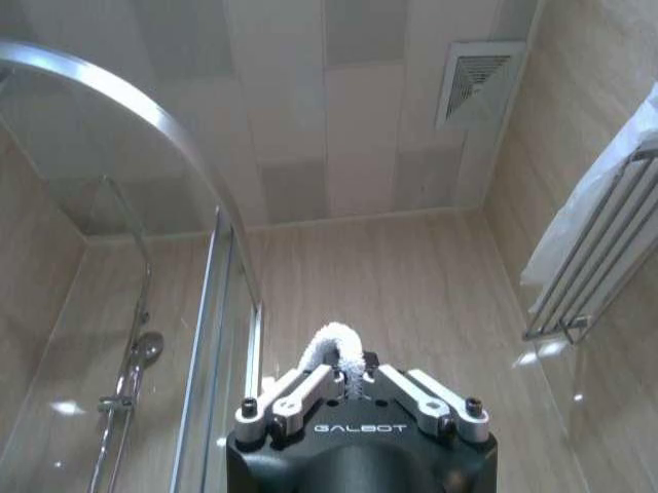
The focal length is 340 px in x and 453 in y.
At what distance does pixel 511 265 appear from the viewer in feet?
4.426

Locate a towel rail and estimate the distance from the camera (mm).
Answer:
(590, 258), 776 mm

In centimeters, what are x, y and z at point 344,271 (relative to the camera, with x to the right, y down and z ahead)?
(4.8, 6.9, 142.2)

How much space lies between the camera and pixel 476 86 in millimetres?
1218

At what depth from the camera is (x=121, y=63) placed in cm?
107.9

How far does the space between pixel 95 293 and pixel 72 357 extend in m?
0.213

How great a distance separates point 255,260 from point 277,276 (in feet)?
0.397

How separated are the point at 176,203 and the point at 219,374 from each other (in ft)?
2.385

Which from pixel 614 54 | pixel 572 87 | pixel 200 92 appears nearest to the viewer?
pixel 614 54

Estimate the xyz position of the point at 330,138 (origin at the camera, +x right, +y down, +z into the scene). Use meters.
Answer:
(-0.013, -0.327, 1.299)

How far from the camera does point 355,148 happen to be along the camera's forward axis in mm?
1333

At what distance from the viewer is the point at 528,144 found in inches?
46.55

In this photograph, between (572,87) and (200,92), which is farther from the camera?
(200,92)

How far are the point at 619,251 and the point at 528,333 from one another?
276 mm

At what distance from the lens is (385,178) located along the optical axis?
1431 mm

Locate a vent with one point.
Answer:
(481, 81)

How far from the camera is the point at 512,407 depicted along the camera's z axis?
3.727 ft

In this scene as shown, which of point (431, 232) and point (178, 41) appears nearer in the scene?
point (178, 41)

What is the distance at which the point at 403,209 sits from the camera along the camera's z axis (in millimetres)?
1544
